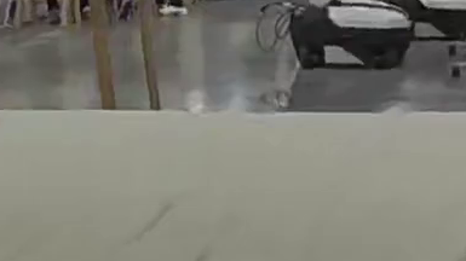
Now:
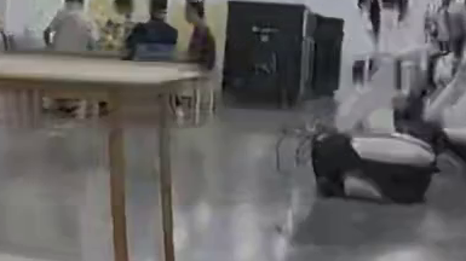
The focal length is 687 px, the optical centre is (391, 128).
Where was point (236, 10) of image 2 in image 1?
out of view
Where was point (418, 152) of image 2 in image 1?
[394, 18]
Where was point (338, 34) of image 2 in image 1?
out of view
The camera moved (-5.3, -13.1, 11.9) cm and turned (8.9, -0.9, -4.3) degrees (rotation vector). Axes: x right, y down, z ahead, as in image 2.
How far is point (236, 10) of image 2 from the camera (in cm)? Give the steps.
In image 1: out of view, so can't triangulate
Depth by eye ≈ 792.0 cm
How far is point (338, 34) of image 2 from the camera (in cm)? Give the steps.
In image 1: out of view, so can't triangulate
Depth by eye ≈ 817.1 cm
